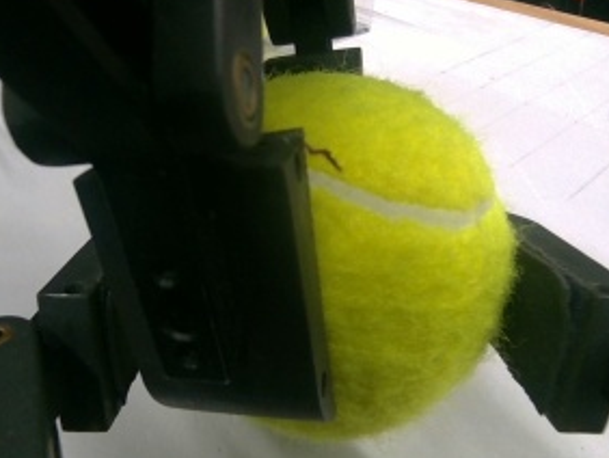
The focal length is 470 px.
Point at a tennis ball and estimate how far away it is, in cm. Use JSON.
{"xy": [413, 234], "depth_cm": 6.5}
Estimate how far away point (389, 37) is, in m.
0.360
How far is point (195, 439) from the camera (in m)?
0.131
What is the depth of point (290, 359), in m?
0.070
